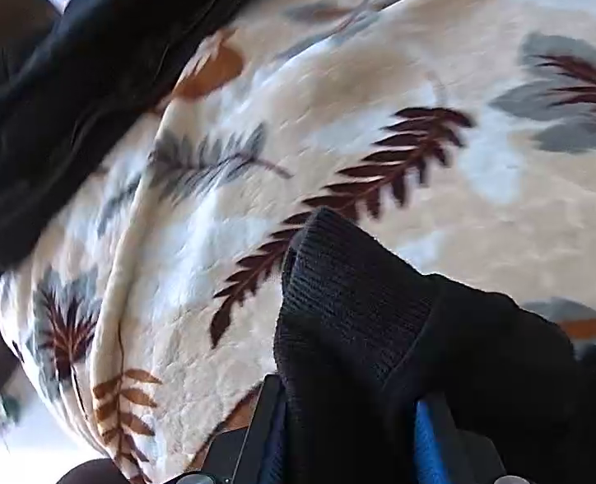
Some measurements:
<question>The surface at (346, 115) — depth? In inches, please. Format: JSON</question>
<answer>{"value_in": 14.4}</answer>
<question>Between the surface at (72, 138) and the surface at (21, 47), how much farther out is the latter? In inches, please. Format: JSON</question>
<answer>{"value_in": 3.5}</answer>
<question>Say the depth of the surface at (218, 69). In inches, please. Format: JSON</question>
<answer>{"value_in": 18.1}</answer>
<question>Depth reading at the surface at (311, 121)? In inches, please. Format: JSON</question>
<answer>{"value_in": 14.4}</answer>
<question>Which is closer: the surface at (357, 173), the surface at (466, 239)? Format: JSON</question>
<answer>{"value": "surface at (466, 239)"}</answer>
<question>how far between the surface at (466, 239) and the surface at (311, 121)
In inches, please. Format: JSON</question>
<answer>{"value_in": 5.9}</answer>
